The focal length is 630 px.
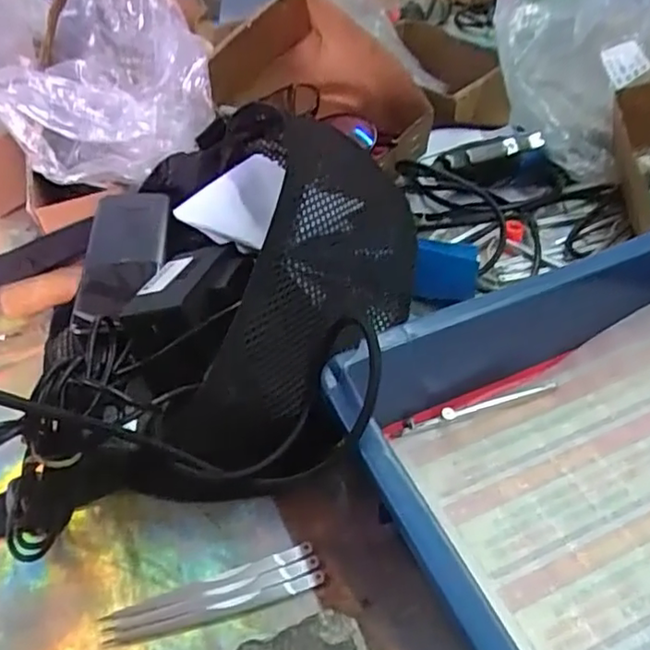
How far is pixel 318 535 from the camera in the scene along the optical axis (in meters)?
0.347

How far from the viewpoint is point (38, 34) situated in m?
0.613

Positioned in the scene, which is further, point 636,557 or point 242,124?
point 242,124

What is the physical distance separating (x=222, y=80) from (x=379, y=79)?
0.431ft

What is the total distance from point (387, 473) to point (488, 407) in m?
0.124

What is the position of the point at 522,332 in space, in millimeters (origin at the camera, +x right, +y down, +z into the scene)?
(118, 5, 378)

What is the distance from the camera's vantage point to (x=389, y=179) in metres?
0.471

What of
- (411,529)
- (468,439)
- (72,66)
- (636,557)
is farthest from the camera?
(72,66)

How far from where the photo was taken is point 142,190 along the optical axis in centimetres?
47.0

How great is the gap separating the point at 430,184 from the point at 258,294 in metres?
0.253

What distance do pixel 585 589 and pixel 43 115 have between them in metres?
0.464

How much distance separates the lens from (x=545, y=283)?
36.0 centimetres

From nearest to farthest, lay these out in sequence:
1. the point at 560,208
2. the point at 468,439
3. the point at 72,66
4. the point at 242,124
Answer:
1. the point at 468,439
2. the point at 242,124
3. the point at 72,66
4. the point at 560,208

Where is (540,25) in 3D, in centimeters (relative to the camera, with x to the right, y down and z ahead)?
(18.7, -26.0, 54.8)

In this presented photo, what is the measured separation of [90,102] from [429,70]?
14.98 inches

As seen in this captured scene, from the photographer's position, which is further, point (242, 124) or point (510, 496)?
point (242, 124)

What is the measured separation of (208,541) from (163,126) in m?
0.268

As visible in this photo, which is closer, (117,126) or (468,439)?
(468,439)

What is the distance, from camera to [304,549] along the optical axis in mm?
332

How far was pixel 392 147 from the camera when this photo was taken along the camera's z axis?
1.488 feet

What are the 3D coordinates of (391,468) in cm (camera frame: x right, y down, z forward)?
(3.0, 6.5, 28.5)

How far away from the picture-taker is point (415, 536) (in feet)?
0.881

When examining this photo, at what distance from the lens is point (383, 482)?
0.284 metres
